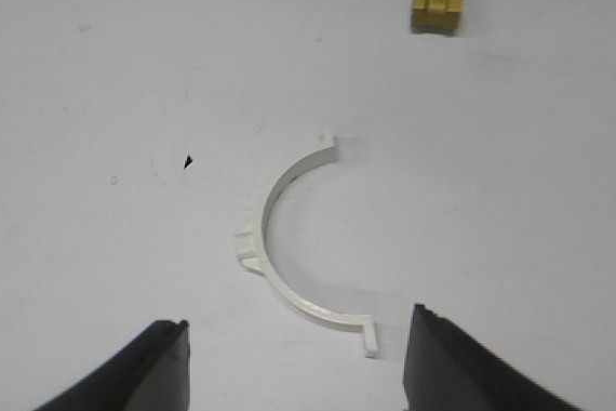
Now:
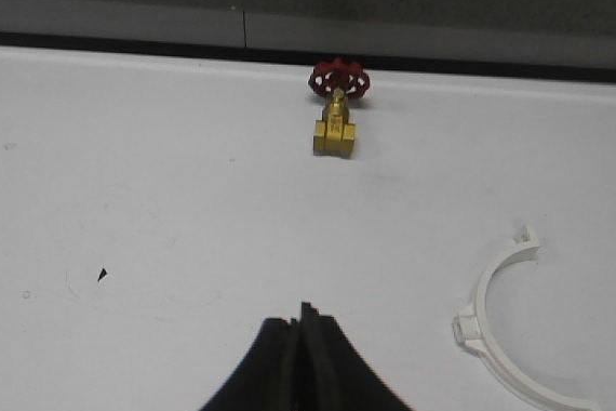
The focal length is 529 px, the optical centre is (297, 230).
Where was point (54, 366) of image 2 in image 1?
[146, 251]
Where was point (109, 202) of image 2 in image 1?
[190, 86]
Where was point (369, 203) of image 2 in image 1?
[474, 87]
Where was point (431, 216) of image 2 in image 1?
[547, 102]
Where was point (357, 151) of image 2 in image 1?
[462, 27]
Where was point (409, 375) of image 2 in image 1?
[514, 275]
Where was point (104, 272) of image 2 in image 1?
[189, 159]
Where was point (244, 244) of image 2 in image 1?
[334, 133]
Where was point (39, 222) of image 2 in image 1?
[121, 106]
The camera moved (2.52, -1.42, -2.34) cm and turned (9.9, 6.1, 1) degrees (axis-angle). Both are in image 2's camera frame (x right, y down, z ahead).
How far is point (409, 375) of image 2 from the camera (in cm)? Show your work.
Match in image 1: (514, 275)
Lens distortion: small
Without the rotation = (514, 275) rotated by (-9.9, -6.1, -1) degrees = (457, 363)
Parallax in x = 457 - 409 = 48 px
Pixels from centre = 457 - 297 = 160 px
Depth = (focal length · move right - pixels from centre · move ahead) / parallax = (529 · 2.52 - 160 · (-2.34)) / 48 = (1333.08 - (-374.4)) / 48 = 1707.48 / 48 = 35.6 cm
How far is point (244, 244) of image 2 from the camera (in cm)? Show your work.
Match in image 1: (334, 133)
Lens distortion: small
Without the rotation = (334, 133) rotated by (-9.9, -6.1, -1) degrees = (276, 226)
Parallax in x = 276 - 244 = 32 px
Pixels from centre = 276 - 297 = -21 px
Depth = (focal length · move right - pixels from centre · move ahead) / parallax = (529 · 2.52 - (-21) · (-2.34)) / 32 = (1333.08 - 49.14) / 32 = 1283.94 / 32 = 40.1 cm
